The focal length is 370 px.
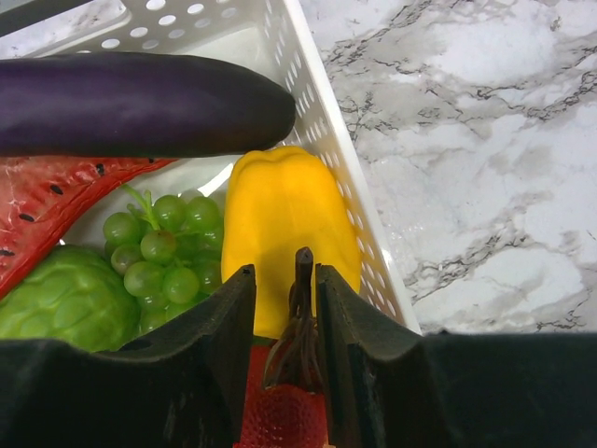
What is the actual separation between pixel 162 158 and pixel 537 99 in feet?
0.765

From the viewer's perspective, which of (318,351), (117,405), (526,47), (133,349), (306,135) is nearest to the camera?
(117,405)

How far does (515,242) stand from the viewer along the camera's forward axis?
0.248 meters

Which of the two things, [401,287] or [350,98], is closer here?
[401,287]

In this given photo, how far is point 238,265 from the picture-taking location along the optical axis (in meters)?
0.162

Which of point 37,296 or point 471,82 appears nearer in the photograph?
point 37,296

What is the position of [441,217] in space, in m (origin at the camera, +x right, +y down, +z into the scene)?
(0.093, -0.006, 0.242)

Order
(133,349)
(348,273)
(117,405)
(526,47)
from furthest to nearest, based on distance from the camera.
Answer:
(526,47), (348,273), (133,349), (117,405)

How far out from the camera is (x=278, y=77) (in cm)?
21.0

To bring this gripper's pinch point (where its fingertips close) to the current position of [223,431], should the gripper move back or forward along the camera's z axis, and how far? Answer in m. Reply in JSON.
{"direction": "back", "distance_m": 0.060}

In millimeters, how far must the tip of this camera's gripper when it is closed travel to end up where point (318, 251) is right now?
22

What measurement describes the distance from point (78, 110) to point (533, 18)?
26.1 centimetres

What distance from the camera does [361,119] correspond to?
0.228 m

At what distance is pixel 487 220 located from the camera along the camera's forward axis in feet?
0.802

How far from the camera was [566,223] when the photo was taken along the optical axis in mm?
249

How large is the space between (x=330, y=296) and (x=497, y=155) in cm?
19.0

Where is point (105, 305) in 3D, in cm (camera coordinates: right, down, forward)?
(-9.5, 3.8, 17.6)

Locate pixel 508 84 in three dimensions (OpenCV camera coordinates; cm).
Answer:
(13.3, -9.1, 23.1)

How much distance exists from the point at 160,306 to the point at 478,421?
191 millimetres

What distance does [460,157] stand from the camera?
0.775ft

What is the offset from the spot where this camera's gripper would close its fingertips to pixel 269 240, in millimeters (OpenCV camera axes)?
(-8, -13, 13)

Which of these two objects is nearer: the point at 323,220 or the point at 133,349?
the point at 133,349

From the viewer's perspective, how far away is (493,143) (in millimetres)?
236

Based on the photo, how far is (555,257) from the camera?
0.828 ft

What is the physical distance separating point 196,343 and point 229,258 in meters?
0.093

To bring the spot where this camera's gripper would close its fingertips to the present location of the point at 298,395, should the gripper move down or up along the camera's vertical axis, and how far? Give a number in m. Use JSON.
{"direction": "down", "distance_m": 0.045}

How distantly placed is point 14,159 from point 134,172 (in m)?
0.052
